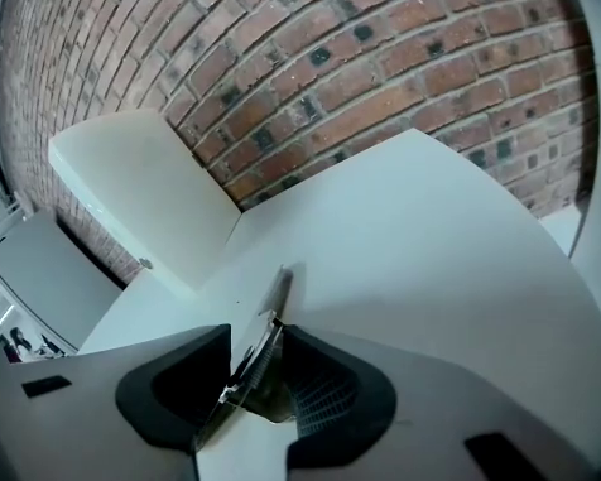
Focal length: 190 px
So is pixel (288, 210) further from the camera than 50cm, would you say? no
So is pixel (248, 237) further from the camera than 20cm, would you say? yes
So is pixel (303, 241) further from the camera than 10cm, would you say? yes
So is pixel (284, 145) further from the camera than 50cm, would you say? no
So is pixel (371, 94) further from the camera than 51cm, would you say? no
